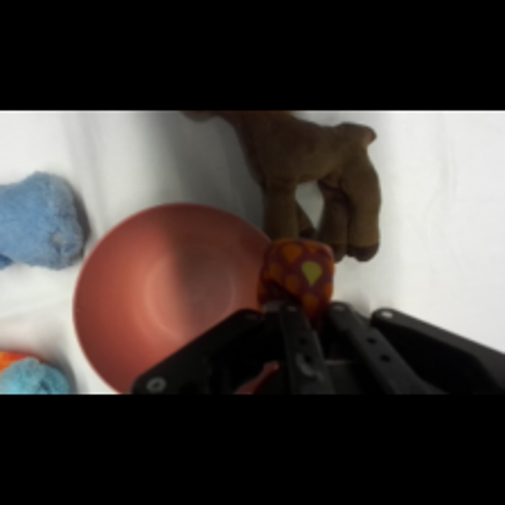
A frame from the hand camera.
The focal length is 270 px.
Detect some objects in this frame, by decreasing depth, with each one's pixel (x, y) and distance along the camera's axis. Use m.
pink bowl: [163, 278]; 0.268 m
brown stuffed animal: [282, 149]; 0.214 m
blue plush toy: [39, 226]; 0.209 m

